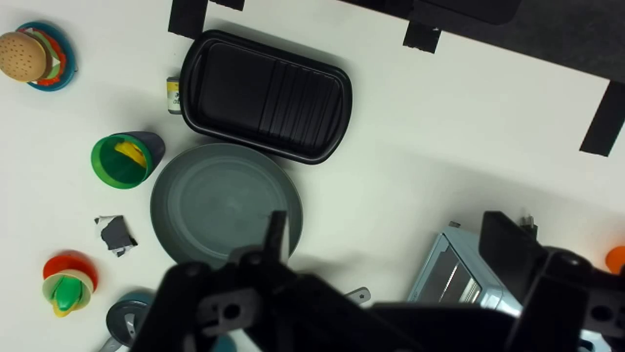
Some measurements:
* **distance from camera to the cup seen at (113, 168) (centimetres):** 53.1
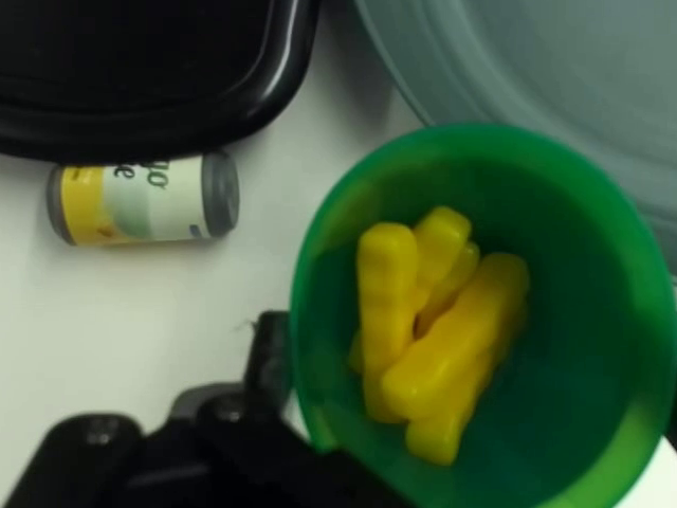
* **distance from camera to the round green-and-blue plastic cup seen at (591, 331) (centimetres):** 16.9
